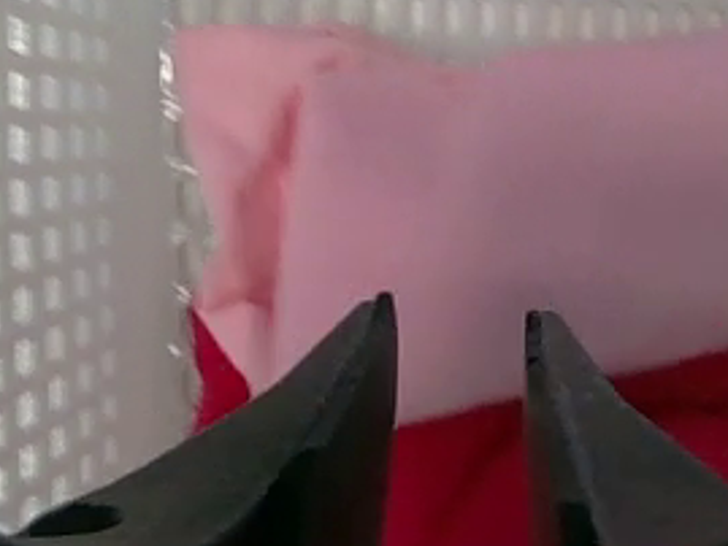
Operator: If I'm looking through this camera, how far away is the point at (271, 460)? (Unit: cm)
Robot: Estimated at 9.3 centimeters.
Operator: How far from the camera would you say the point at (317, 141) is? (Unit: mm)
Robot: It's about 231 millimeters away.
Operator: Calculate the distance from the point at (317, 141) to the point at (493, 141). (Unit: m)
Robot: I get 0.038 meters.
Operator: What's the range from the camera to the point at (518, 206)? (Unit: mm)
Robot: It's roughly 232 millimeters from the lens.
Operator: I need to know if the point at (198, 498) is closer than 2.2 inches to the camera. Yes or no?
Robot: No.
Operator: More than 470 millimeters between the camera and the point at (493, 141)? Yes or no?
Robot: No.
